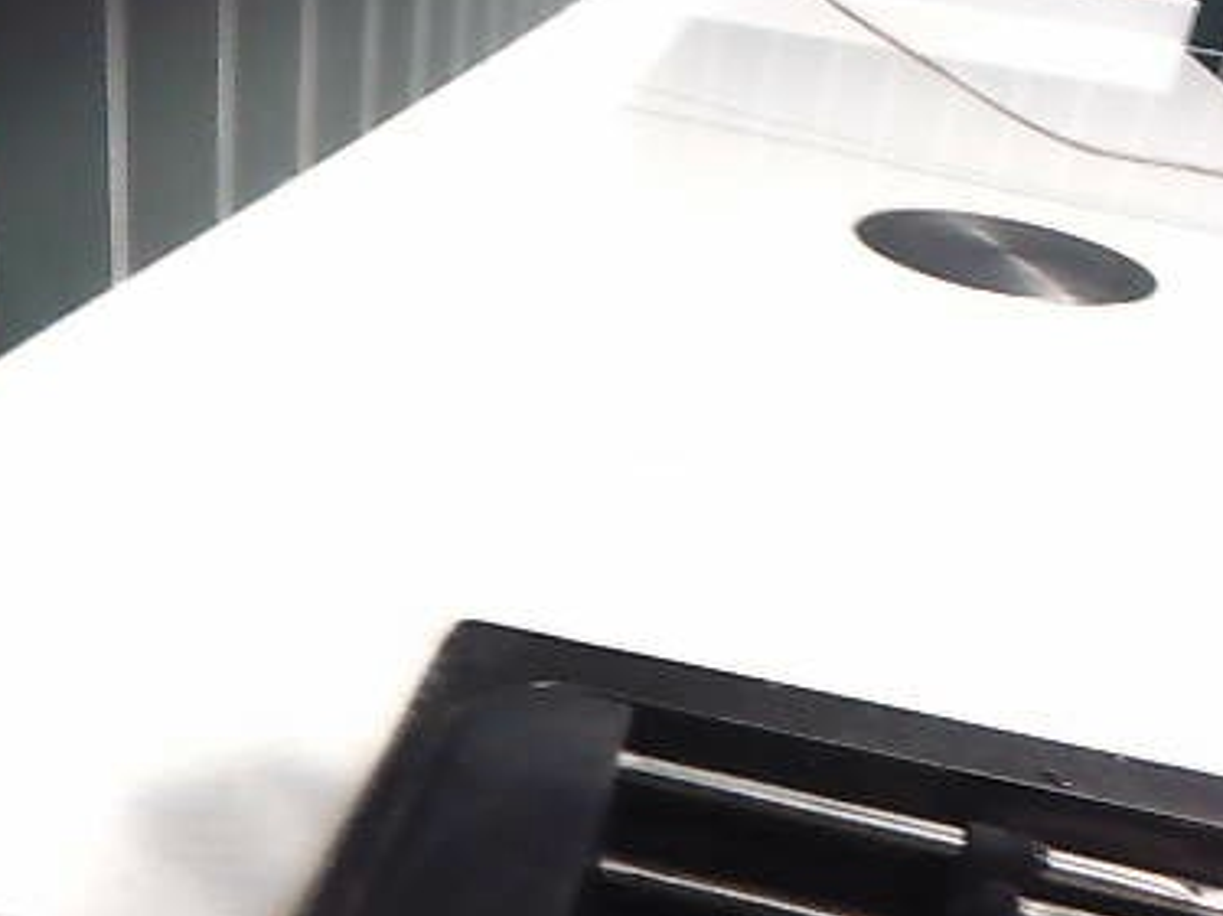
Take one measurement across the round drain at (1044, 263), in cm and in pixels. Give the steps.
Real size ≈ 16.8 cm
Edge pixels: (856, 226), (1156, 286)
Size in the image = √((1156 − 856)² + (286 − 226)²) = 306 px
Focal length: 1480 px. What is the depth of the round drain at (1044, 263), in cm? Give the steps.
Distance from the camera = focal length × real size / size in the image = 1480 × 16.8 / 306 = 81.3 cm
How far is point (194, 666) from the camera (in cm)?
36.8
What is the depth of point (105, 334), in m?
0.413
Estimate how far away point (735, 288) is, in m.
0.713
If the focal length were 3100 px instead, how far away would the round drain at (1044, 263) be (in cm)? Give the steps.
Distance from the camera = focal length × real size / size in the image = 3100 × 16.8 / 306 = 170.2 cm
